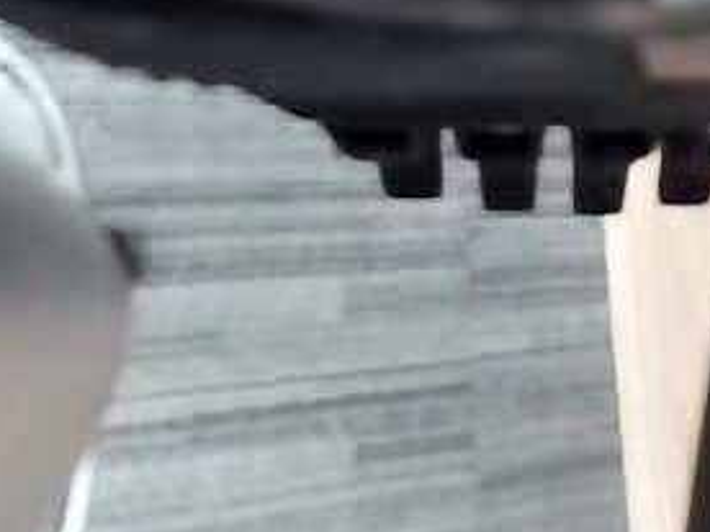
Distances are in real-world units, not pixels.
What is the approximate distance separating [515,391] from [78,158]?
1.118 feet

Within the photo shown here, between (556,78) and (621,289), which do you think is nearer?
(556,78)

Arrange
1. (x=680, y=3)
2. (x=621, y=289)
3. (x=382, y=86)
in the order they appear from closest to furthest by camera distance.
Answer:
1. (x=680, y=3)
2. (x=382, y=86)
3. (x=621, y=289)

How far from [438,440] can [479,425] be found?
0.033 m

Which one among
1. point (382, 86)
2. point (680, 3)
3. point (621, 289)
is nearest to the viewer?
point (680, 3)

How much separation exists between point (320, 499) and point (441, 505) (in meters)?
0.086

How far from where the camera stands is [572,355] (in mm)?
594

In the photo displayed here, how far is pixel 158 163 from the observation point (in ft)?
1.824

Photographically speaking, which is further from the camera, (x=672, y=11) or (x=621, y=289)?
(x=621, y=289)

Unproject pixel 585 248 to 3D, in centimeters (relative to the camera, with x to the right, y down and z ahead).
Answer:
(18.2, -1.1, 59.4)

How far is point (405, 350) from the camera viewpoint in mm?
577

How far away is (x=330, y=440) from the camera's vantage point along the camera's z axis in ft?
1.877

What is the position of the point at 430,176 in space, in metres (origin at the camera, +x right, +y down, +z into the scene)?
(0.012, -0.013, 0.119)

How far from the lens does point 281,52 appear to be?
0.065 m

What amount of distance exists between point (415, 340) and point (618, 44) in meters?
0.533

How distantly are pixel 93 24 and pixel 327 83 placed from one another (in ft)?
0.061

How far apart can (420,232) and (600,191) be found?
462 mm

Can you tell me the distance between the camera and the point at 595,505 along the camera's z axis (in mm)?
599

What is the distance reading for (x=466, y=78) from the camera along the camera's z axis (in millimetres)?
64

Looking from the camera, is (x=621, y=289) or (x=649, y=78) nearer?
(x=649, y=78)

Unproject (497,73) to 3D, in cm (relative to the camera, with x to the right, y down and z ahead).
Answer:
(1.1, -1.5, 6.0)

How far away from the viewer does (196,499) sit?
0.565 metres

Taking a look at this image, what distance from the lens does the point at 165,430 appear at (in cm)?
56.1
